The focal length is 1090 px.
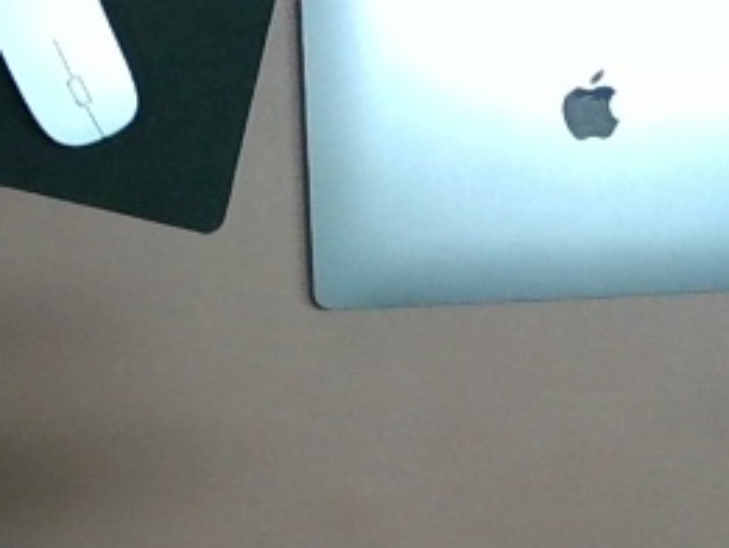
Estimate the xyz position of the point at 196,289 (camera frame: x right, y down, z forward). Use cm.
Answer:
(-9.3, 0.8, 59.5)

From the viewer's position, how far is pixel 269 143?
0.586m

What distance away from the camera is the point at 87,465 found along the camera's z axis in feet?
1.988

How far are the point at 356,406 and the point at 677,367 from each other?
0.183 metres

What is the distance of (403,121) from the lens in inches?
22.98

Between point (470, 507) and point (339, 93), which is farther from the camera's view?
point (470, 507)

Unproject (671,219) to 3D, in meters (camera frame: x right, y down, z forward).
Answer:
(0.167, -0.030, 0.606)

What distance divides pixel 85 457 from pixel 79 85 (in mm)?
209

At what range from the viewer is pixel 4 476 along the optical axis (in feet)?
1.976

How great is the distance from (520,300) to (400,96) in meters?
0.131

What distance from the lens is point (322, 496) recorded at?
62.1 cm

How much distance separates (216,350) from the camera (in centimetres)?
60.2

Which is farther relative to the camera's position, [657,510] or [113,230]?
[657,510]

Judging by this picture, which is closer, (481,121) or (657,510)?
(481,121)

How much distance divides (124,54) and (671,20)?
0.293 m

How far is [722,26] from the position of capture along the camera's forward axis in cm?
59.1

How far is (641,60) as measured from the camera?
0.590 m

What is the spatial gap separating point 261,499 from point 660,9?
13.66 inches

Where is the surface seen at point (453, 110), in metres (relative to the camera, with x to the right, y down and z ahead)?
(0.047, -0.088, 0.585)

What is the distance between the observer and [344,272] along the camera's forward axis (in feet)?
1.954

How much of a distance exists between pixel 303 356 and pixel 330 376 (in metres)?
0.019
